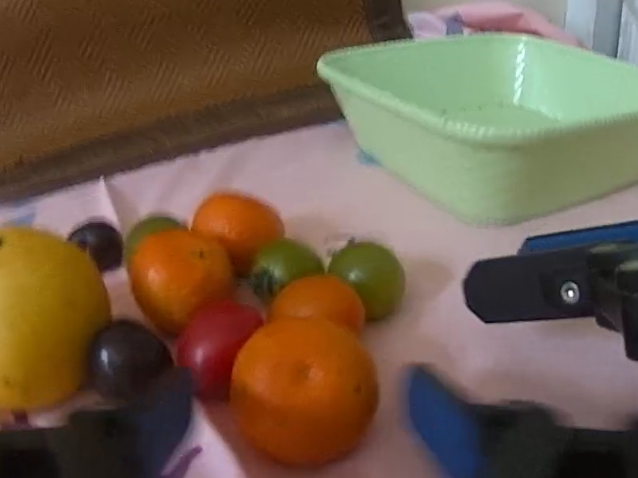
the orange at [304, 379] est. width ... 1.6 inches
